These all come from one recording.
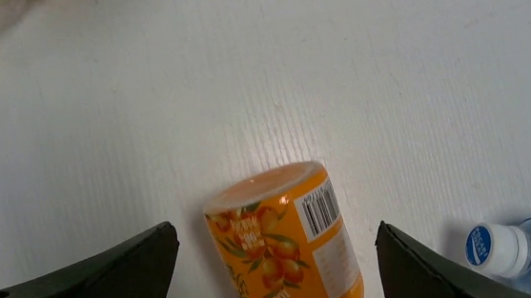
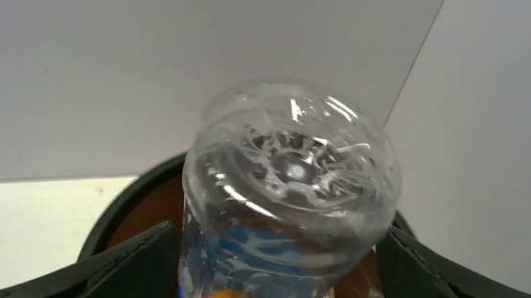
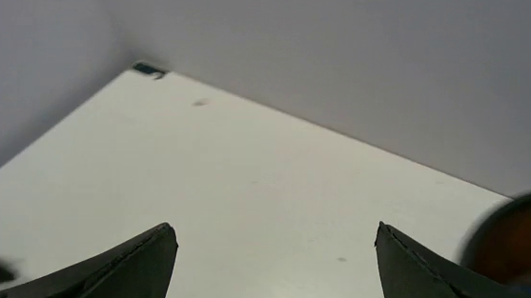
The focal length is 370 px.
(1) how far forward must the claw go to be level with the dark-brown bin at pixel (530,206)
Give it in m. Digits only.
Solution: 0.089
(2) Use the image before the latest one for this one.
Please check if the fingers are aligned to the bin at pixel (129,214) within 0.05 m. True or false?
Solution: false
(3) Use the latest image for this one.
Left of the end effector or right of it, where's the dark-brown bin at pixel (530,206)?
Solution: right
